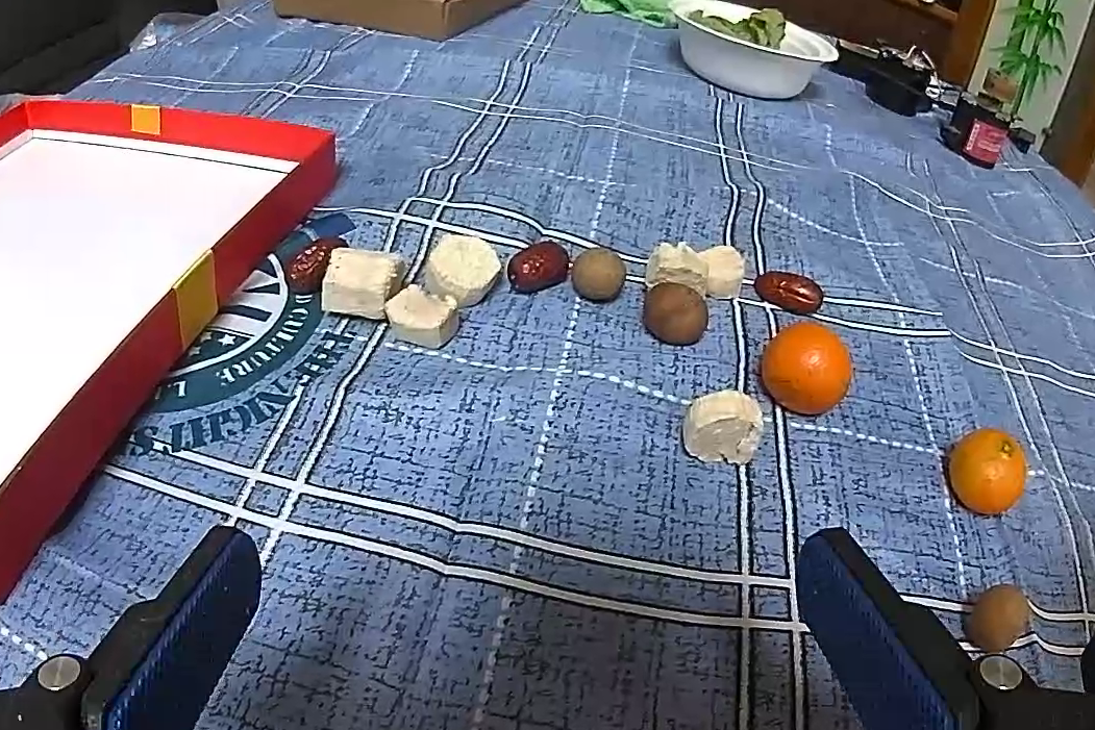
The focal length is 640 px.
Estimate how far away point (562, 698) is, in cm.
14.5
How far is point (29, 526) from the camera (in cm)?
14.5
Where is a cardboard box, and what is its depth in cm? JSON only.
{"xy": [354, 4], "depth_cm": 50.1}
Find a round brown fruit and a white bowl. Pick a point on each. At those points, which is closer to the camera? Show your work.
Round brown fruit: at (672, 310), depth ≈ 23.8 cm
White bowl: at (742, 66), depth ≈ 44.0 cm
Comparison: 23.8 < 44.0
Closer to the camera: round brown fruit
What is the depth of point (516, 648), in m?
0.156
